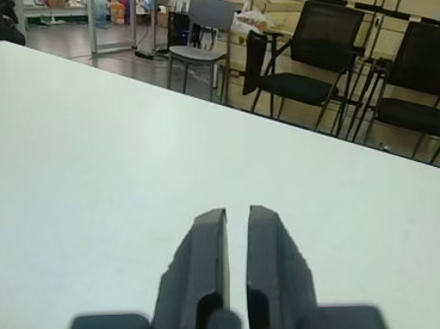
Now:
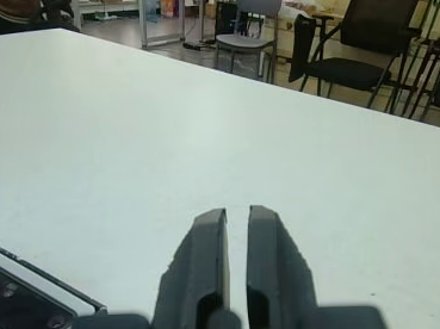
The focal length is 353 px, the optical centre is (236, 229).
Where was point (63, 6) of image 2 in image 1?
[6, 11]
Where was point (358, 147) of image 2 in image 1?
[311, 173]
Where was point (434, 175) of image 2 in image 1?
[380, 202]
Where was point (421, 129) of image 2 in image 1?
[367, 153]
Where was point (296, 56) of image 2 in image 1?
[249, 70]
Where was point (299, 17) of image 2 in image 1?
[251, 32]
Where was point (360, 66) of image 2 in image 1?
[310, 81]
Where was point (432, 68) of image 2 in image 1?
[375, 85]
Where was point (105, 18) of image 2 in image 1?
[52, 22]
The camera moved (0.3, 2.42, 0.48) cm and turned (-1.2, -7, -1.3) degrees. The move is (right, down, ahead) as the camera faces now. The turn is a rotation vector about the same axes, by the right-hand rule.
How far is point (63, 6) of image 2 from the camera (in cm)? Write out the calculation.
Same point in image 1: (6, 11)
Lens distortion: small
With the camera's turn undone = (6, 11) rotated by (1.2, 7, 1.3) degrees = (65, 11)
Parallax in y = 11 - 6 = 5 px, too small to triangulate
Depth: about 241.0 cm
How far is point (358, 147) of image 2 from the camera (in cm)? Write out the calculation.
Same point in image 1: (311, 173)
Lens distortion: small
With the camera's turn undone = (311, 173) rotated by (1.2, 7, 1.3) degrees = (359, 166)
Parallax in y = 166 - 147 = 19 px
Pixels from centre = 166 - 229 = -63 px
Depth = (focal length * move down - pixels from centre * move ahead) / parallax = (353 * 2.42 - (-63) * 0.48) / 19 = (854.26 - (-30.24)) / 19 = 884.5 / 19 = 46.6 cm
